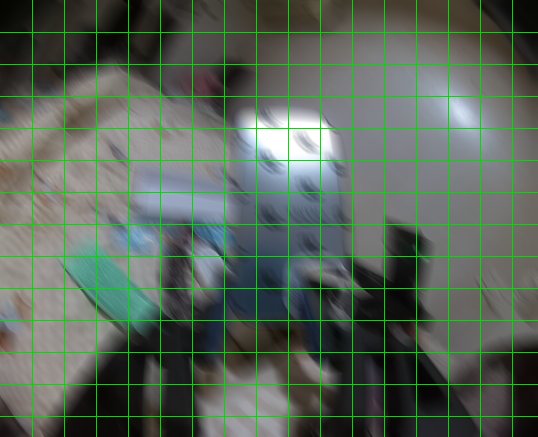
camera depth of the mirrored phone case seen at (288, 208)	12.8 cm
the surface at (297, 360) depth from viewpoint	12.6 cm
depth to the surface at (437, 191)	53.3 cm
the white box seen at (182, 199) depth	39.1 cm
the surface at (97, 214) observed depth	21.1 cm
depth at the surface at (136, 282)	17.6 cm
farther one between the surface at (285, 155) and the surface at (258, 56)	The surface at (258, 56)
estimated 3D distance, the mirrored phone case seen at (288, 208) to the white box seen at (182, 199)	32.2 cm
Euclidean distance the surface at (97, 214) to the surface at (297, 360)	28.6 cm
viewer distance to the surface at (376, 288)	23.3 cm
